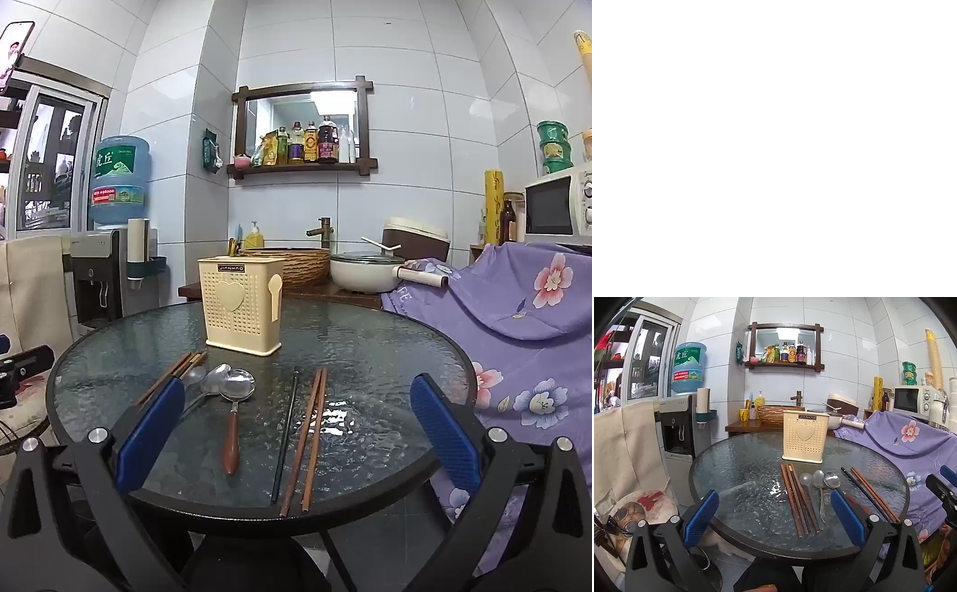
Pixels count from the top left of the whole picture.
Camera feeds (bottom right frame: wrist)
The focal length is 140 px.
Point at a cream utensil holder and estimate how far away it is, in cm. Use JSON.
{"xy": [804, 437], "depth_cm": 41.9}
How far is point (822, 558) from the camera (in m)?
0.136
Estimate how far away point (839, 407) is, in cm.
106.0
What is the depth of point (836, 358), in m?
1.115
